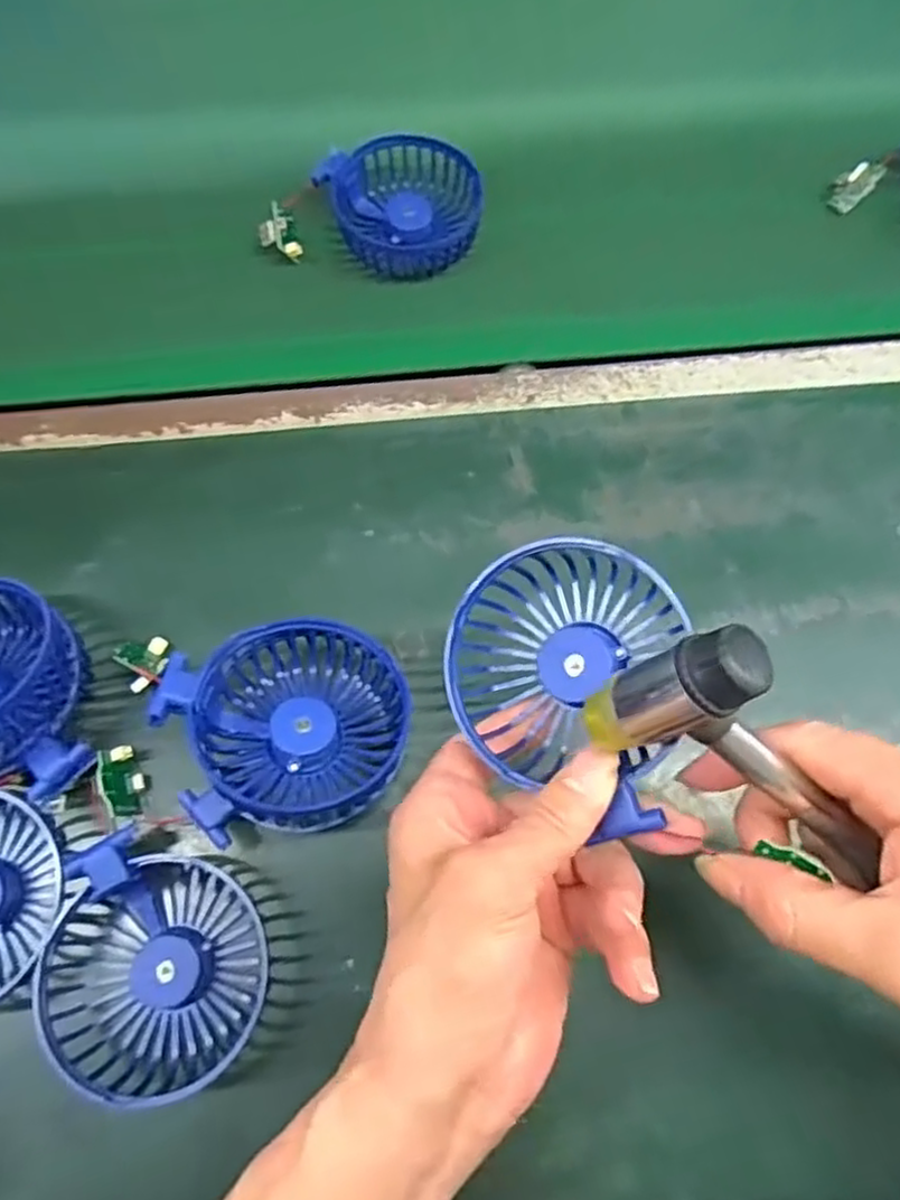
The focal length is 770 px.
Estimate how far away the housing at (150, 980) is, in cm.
32.2
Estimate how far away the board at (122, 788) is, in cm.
34.5
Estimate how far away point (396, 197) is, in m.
0.454
